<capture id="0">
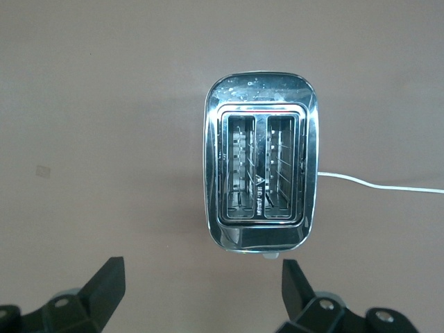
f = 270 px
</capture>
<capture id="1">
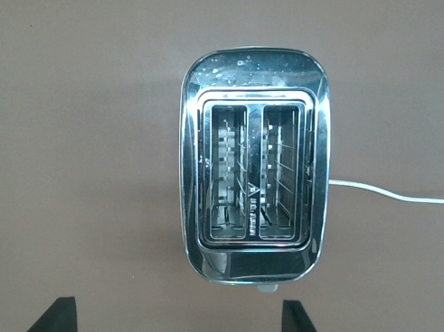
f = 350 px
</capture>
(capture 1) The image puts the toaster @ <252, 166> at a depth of 36.6 cm.
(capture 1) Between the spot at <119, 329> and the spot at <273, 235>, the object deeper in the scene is the spot at <119, 329>.
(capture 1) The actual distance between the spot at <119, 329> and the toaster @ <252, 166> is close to 39.6 cm.
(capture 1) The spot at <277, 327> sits 57.4 cm from the camera.
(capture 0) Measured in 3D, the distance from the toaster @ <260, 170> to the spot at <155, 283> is 38.6 cm.
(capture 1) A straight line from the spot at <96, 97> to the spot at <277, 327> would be 47.0 cm long.
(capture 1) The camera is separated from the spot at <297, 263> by 37.5 cm.
